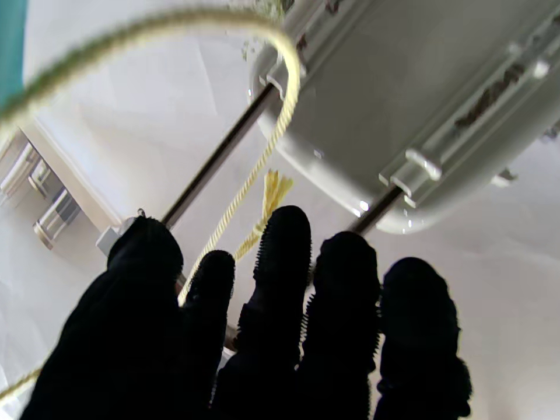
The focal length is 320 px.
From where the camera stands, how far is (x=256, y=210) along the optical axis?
0.425 meters

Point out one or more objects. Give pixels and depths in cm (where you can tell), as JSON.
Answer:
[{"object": "suitcase shell", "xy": [410, 106], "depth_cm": 19.1}, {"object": "cord", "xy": [258, 164]}]

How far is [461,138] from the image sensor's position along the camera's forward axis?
0.603 ft

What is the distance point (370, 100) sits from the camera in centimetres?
19.8

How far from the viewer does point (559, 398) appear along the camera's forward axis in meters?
0.355

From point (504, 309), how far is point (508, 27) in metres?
0.319

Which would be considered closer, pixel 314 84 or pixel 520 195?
pixel 314 84

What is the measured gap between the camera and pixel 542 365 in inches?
14.40

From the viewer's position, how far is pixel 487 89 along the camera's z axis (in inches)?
7.08

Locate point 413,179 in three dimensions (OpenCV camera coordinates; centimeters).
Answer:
(7.5, -1.7, 19.0)

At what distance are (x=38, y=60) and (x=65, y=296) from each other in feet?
1.344

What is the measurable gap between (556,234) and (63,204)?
67.3 cm

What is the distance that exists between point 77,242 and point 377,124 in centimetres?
49.8

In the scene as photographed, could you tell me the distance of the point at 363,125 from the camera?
19.9cm

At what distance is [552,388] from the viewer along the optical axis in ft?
1.178

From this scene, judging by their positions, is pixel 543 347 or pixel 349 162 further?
pixel 543 347

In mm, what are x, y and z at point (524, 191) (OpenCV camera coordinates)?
(274, -20, 390)
